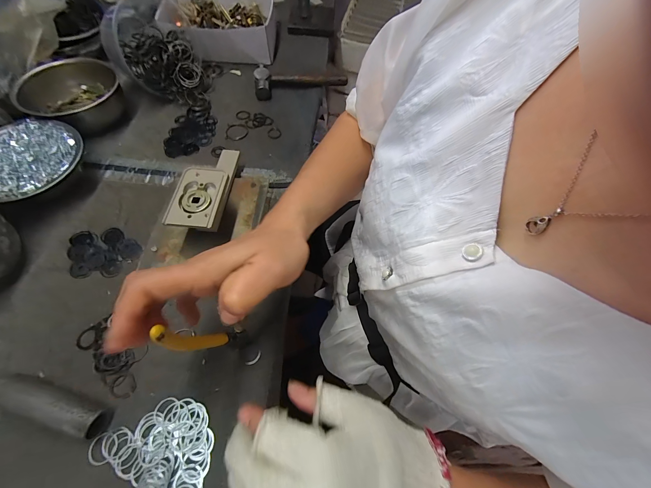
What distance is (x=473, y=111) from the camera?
7.23 inches

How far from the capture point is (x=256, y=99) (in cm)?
47.3

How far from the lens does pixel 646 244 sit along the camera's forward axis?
125 mm

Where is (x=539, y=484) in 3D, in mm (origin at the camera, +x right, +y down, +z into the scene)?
(169, 189, 215)

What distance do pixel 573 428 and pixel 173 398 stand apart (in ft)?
0.995

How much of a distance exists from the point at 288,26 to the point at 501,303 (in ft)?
2.189

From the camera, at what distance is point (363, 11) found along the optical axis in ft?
3.083

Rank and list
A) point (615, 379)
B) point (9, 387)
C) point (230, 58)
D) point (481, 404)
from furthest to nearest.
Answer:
point (230, 58)
point (9, 387)
point (481, 404)
point (615, 379)

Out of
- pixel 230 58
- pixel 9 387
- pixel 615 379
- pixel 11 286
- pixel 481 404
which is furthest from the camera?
pixel 230 58

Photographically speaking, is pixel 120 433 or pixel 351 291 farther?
pixel 351 291

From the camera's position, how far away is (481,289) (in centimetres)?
17.0

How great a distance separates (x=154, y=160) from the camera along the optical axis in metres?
0.395

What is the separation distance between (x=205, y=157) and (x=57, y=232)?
201mm

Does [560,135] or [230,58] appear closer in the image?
[560,135]

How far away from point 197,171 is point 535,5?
1.023 feet

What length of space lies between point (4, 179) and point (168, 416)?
32.4 centimetres

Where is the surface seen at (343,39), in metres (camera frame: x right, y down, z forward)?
(0.055, -0.617, 0.823)

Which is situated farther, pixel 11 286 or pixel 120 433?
pixel 11 286

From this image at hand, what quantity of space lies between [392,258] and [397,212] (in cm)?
3.8

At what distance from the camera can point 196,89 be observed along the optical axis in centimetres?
45.9

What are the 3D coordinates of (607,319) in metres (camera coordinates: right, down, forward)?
(0.136, 0.036, 0.132)

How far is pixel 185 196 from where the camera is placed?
0.294m

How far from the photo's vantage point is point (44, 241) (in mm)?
322
